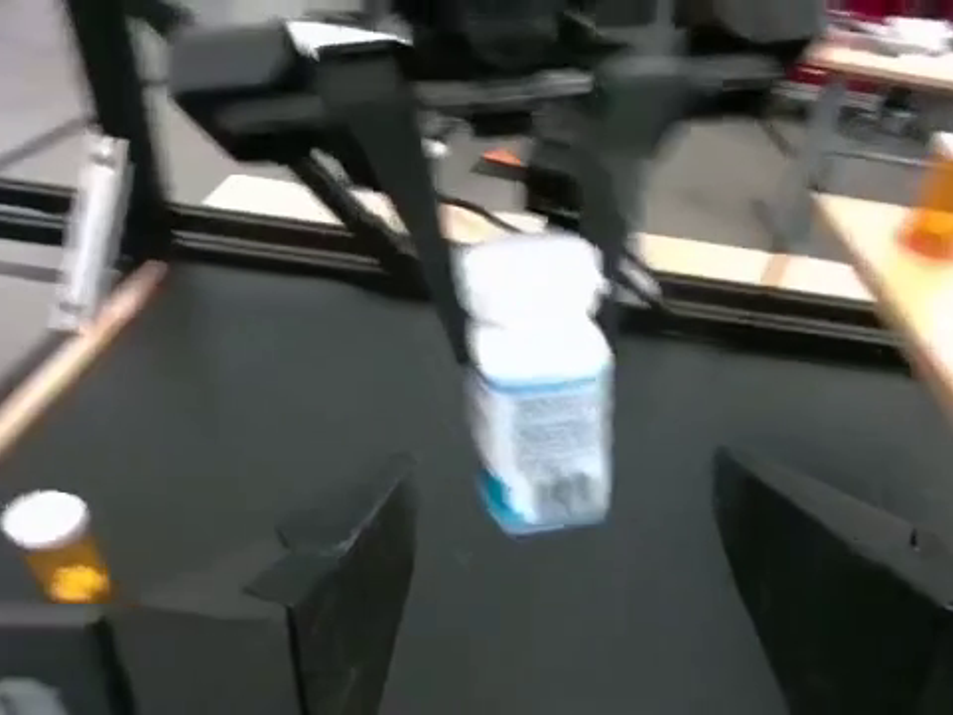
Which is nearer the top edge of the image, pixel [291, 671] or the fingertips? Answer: The fingertips are nearer the top of the image than pixel [291, 671].
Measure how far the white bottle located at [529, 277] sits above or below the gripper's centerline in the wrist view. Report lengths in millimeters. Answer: Nudge it 15mm up.
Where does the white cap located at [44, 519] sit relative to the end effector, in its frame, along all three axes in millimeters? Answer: Move the gripper 215mm left, 109mm down and 143mm forward.
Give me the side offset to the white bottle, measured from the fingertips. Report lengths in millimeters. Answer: About 4mm left.
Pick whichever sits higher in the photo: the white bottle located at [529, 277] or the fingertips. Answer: The white bottle located at [529, 277] is higher in the photo.
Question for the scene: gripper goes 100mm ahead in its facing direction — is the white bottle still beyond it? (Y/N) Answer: N
